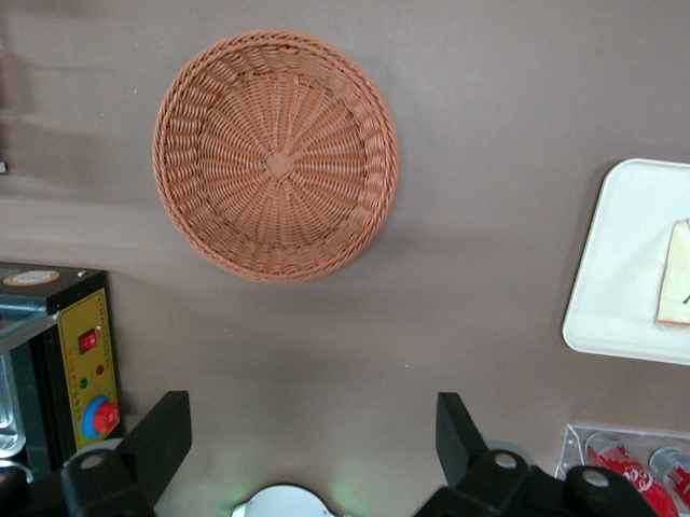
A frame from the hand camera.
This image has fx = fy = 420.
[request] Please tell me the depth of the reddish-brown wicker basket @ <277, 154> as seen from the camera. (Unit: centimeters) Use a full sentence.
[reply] The reddish-brown wicker basket @ <277, 154> sits 53.2 centimeters from the camera.
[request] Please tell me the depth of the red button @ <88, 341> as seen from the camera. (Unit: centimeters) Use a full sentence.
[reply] The red button @ <88, 341> sits 56.9 centimeters from the camera.
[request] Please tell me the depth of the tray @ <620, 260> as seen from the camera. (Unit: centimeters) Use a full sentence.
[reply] The tray @ <620, 260> sits 55.4 centimeters from the camera.
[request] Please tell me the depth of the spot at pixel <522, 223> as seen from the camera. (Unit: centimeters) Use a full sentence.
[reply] The spot at pixel <522, 223> sits 55.0 centimeters from the camera.
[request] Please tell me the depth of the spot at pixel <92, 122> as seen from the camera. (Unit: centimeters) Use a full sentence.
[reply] The spot at pixel <92, 122> sits 54.7 centimeters from the camera.
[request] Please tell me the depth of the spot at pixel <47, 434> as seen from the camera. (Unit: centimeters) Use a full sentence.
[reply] The spot at pixel <47, 434> sits 53.1 centimeters from the camera.
